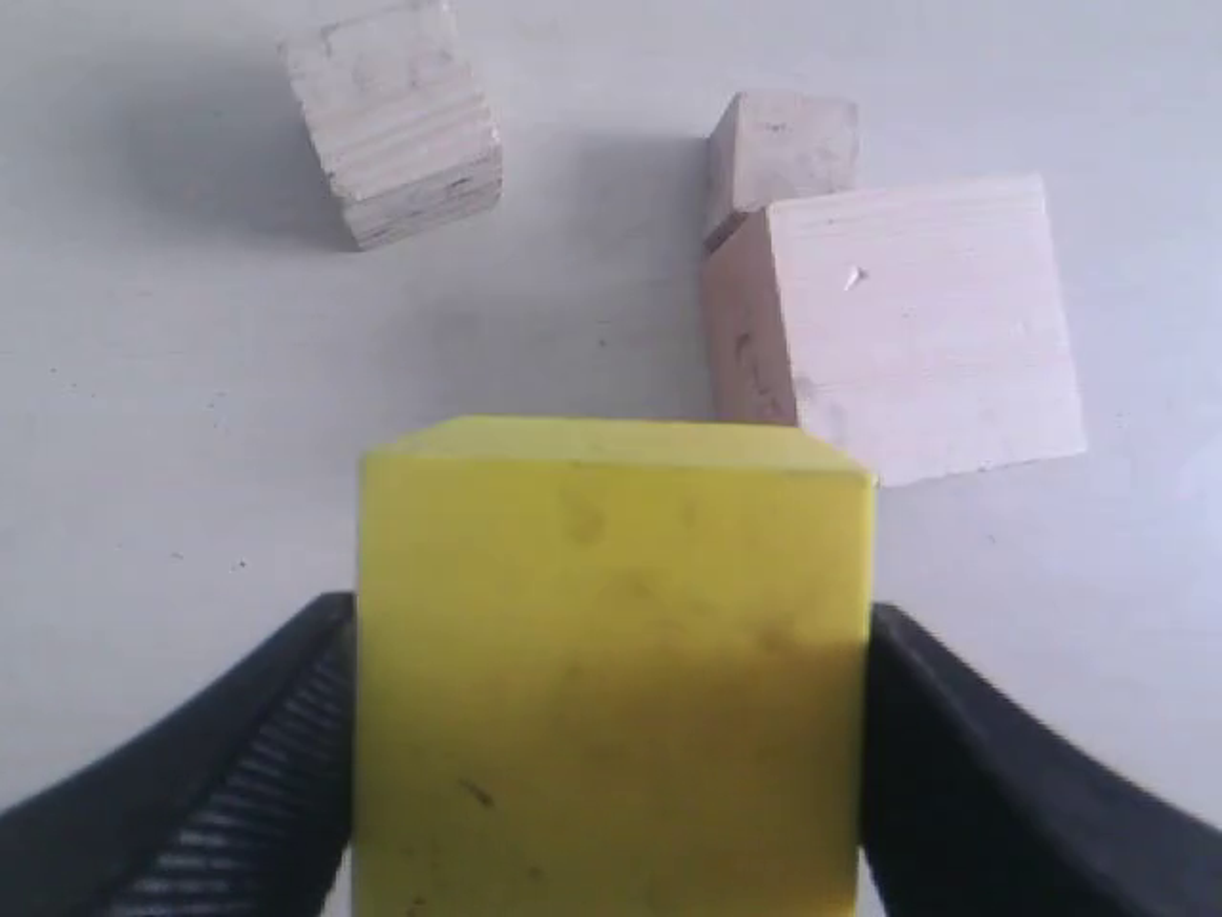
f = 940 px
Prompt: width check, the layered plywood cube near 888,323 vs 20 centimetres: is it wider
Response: no

